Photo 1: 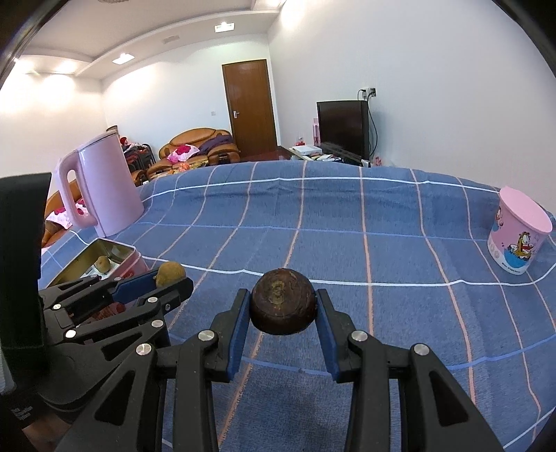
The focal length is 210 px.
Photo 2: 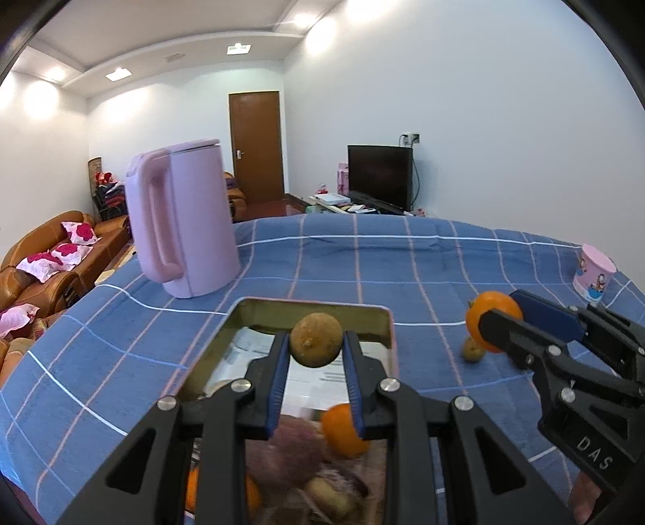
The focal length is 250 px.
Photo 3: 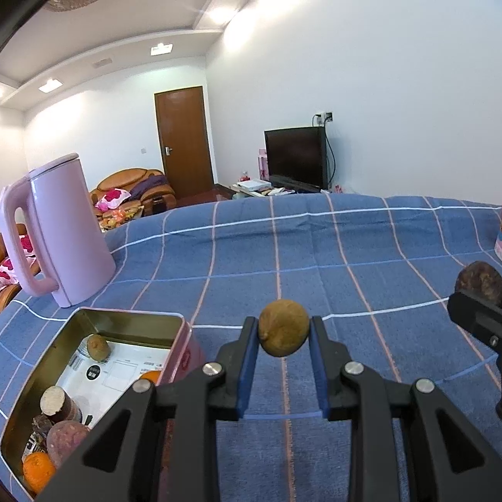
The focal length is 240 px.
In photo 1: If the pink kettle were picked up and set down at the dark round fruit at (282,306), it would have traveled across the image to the right.
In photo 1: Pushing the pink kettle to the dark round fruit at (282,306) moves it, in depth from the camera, closer
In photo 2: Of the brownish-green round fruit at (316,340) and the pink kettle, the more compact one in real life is the brownish-green round fruit.
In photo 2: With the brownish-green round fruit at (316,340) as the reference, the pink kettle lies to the left in the picture.
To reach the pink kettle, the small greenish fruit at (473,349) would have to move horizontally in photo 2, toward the left.
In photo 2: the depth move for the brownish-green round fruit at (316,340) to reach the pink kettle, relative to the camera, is farther
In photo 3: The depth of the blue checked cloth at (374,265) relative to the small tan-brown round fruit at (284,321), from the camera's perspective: farther.
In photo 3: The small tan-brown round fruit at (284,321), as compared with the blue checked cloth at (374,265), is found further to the left in the image.
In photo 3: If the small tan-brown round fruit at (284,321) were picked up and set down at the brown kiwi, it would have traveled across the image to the right.
